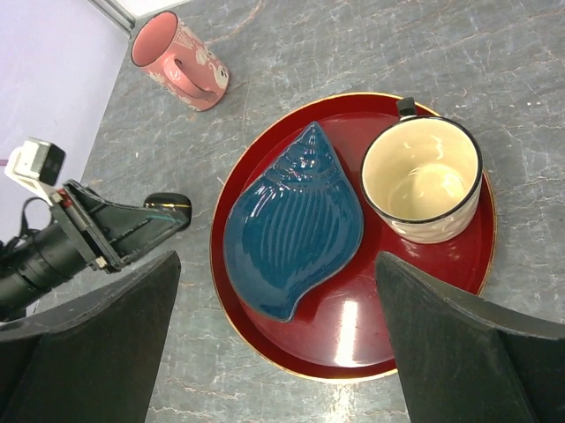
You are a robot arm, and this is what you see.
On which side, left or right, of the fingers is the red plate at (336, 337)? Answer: Right
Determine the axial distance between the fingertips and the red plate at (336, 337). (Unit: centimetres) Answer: Roughly 4.4 cm
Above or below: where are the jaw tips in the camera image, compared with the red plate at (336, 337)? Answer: Above
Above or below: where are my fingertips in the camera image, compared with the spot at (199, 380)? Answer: Above
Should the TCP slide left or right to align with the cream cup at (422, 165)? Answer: Right
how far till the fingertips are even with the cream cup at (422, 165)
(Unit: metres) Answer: Roughly 0.156 m
